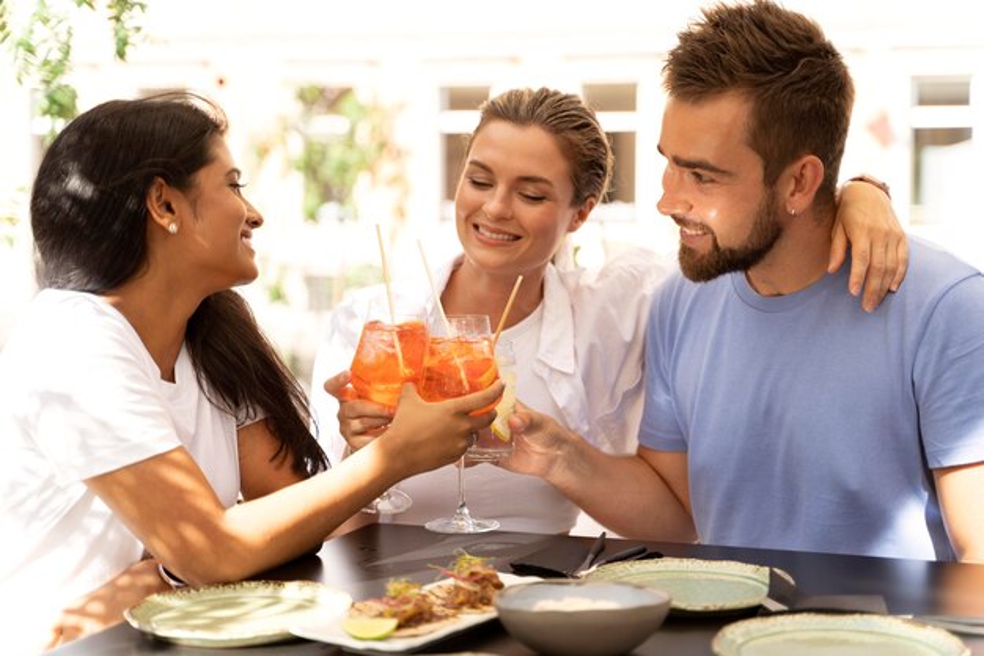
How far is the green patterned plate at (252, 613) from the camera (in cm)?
200.4
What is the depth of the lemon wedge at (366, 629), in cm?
184.5
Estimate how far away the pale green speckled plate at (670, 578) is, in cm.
214.5
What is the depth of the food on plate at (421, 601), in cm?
195.7
